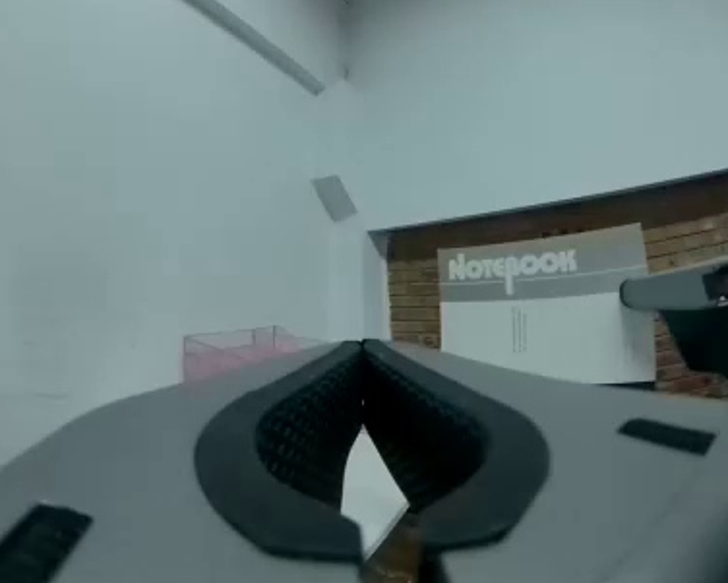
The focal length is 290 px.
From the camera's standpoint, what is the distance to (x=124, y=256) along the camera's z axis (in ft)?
1.972

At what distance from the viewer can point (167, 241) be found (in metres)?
0.694

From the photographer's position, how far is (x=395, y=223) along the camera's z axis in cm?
119.6

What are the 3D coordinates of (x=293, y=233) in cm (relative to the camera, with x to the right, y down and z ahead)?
(-27.7, -22.0, 110.3)

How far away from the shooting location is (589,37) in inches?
27.92

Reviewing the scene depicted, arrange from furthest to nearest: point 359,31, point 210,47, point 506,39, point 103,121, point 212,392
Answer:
point 359,31, point 506,39, point 210,47, point 103,121, point 212,392

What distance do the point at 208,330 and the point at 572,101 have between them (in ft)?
4.873

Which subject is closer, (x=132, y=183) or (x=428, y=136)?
(x=132, y=183)

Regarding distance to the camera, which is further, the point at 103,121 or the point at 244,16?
the point at 244,16

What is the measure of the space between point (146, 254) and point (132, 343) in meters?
0.226

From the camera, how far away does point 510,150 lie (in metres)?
0.946

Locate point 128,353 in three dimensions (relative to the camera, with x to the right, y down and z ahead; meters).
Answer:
(-0.568, 0.184, 0.623)

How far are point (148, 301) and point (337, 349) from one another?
768mm

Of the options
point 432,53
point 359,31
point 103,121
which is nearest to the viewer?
point 103,121

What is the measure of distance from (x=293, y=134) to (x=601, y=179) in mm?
1212

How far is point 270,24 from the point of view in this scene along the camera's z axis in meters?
0.824

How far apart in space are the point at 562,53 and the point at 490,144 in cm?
52.0

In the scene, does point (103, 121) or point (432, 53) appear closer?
point (103, 121)

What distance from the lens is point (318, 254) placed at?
1.236 m

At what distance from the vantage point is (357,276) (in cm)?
126.2

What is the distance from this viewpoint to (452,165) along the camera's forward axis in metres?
1.061

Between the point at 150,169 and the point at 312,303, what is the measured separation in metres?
0.767

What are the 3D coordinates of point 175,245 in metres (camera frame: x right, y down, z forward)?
(-0.516, -0.104, 0.713)
